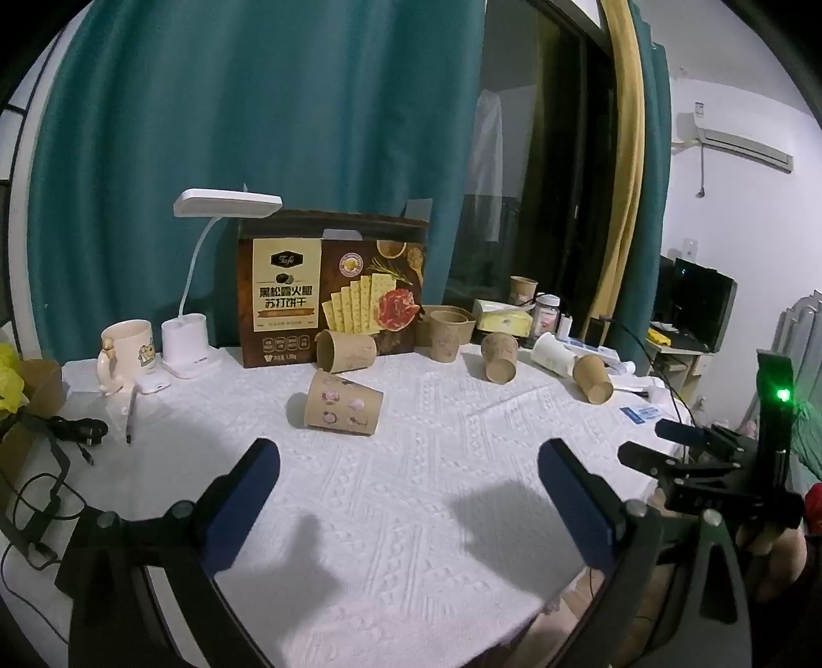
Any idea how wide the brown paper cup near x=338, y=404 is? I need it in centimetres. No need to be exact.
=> 8 cm
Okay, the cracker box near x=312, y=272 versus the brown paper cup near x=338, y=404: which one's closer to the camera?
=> the brown paper cup
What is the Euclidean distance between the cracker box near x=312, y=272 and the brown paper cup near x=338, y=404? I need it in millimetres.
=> 236 mm
